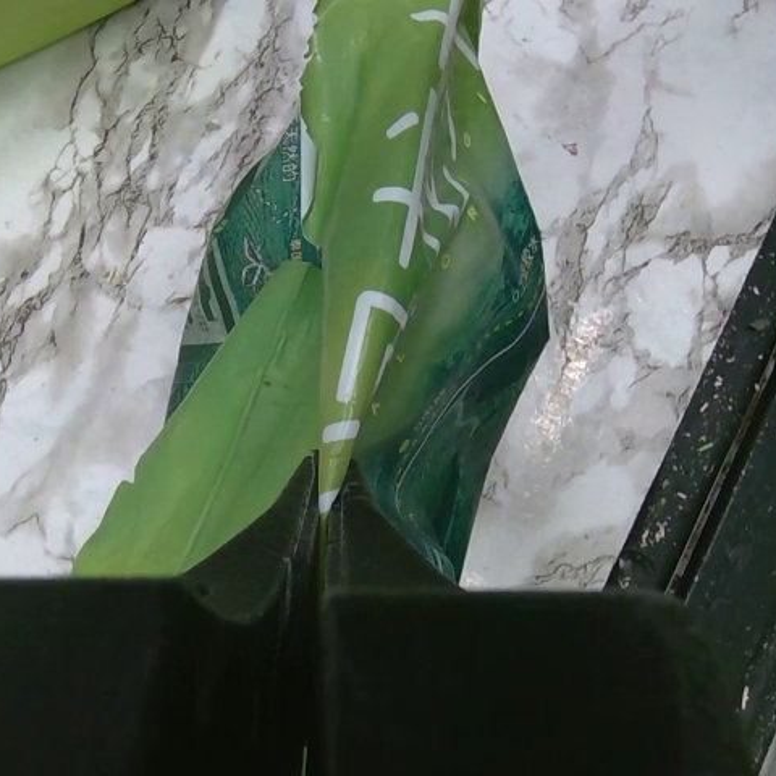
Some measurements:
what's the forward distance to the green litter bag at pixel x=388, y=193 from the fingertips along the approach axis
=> Looking down the gripper's axis, the fingertips are behind the green litter bag at pixel x=388, y=193 by 34 mm.
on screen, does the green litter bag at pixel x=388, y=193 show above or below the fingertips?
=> In the picture, the green litter bag at pixel x=388, y=193 is above the fingertips.
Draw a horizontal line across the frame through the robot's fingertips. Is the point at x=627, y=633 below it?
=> Yes.
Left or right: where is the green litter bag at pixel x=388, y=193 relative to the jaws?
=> To reach the green litter bag at pixel x=388, y=193, the hand has to go right.
